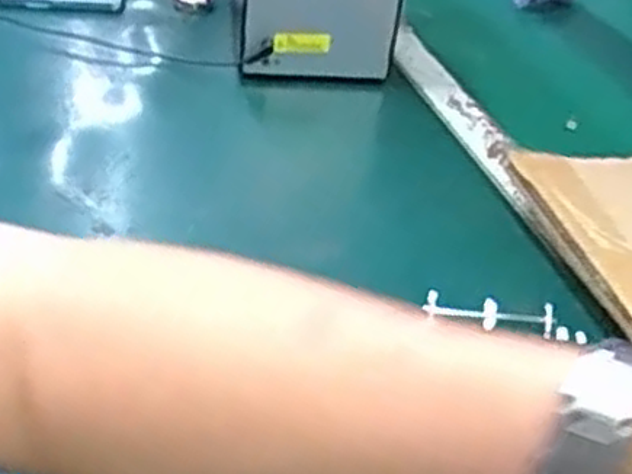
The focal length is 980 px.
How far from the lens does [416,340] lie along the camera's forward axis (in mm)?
302

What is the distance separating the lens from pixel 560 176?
65.9 cm

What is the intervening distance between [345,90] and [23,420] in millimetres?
528

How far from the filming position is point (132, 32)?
88.8 centimetres

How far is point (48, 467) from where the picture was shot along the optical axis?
1.103 feet

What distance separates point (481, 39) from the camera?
1023mm

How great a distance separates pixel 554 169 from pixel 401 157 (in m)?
0.141

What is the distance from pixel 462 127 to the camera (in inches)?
31.97

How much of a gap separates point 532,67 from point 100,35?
1.465 ft

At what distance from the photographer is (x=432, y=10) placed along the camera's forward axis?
1.047 metres

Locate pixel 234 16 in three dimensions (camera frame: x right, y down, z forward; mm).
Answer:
(-78, -206, 916)

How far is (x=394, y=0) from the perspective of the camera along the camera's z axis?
80.5cm

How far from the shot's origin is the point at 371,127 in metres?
0.792

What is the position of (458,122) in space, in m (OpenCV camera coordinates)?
(0.114, -0.093, 0.819)

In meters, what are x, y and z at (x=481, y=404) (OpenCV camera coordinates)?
(0.045, 0.046, 0.278)
